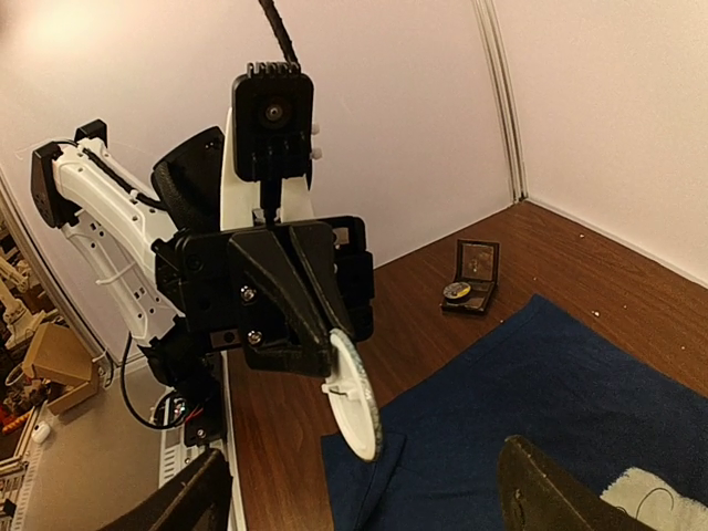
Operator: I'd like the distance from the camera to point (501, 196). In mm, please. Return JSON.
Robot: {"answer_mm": 844}
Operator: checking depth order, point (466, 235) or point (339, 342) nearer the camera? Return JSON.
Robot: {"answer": "point (339, 342)"}
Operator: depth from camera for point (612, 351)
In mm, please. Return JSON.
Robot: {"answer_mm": 391}
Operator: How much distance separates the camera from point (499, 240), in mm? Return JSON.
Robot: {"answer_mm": 685}
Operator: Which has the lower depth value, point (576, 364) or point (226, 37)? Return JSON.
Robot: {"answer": "point (576, 364)"}
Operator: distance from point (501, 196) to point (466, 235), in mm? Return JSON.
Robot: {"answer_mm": 194}
